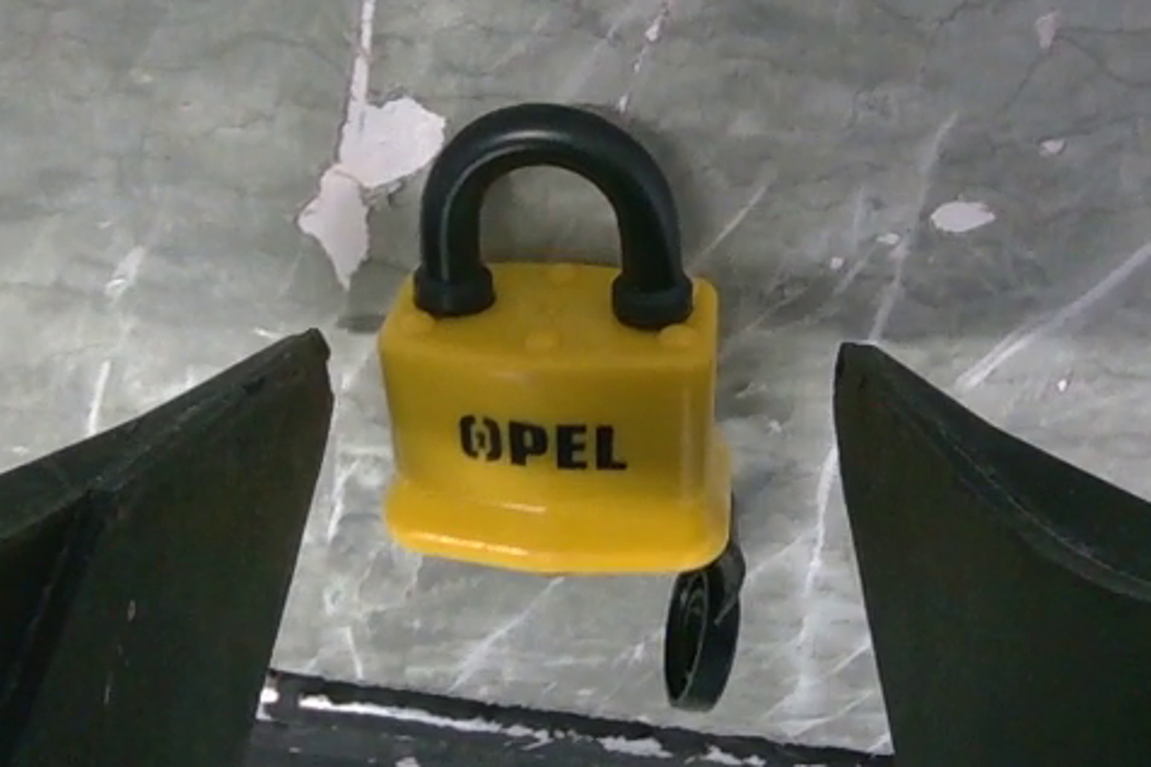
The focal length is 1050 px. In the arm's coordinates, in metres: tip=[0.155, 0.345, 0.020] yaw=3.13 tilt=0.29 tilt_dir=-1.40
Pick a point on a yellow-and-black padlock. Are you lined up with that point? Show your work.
Yellow-and-black padlock: pixel (544, 355)
Where the gripper would land: (576, 360)
Gap right in the picture ≈ -0.003 m
Gap up in the picture ≈ 0.012 m
Picture right, in the arm's axes = (cos(yaw), sin(yaw)) = (cos(3.13), sin(3.13)) = (-1.000, 0.012)
Picture up, in the arm's axes = (-sin(yaw), cos(yaw)) = (-0.012, -1.000)
Move = gap right * picture right + gap up * picture up = -0.003 * (-1.000, 0.012) + 0.012 * (-0.012, -1.000) = (0.003, -0.012) m
New position = tip + move = (0.155, 0.345) + (0.003, -0.012) = (0.158, 0.333) m
Length of the move = sqrt(0.003^2 + (-0.012)^2) = 0.012 m
Lined up (within 0.02 m)? 0.012 < 0.02, so yes
